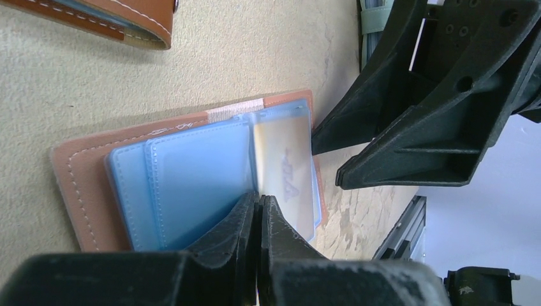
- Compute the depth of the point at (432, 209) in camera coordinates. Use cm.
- approx. 64.5 cm
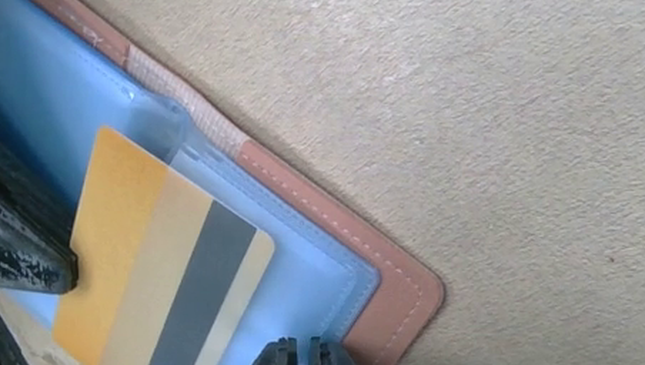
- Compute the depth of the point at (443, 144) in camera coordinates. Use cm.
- approx. 12.9 cm
